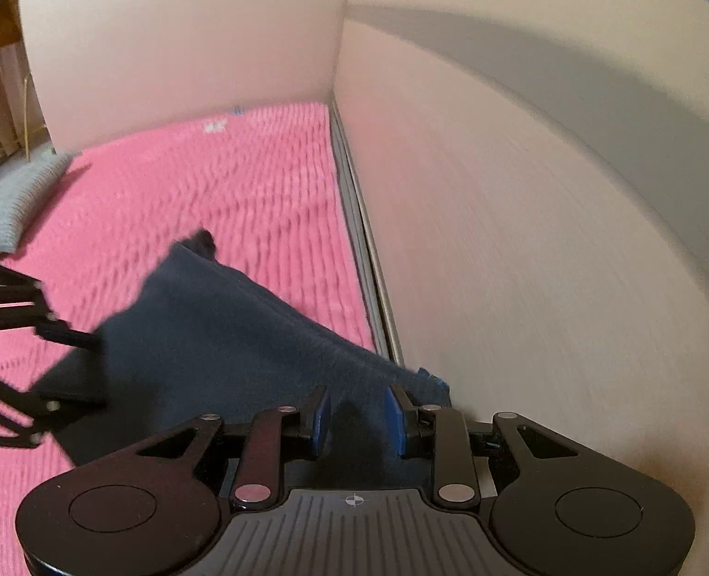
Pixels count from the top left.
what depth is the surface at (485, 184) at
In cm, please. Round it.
approx. 29 cm
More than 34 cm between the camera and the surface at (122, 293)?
yes
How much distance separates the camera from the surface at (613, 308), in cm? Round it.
approx. 16 cm
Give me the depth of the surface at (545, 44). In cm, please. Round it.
approx. 19 cm
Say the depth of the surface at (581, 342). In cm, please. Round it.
approx. 18 cm
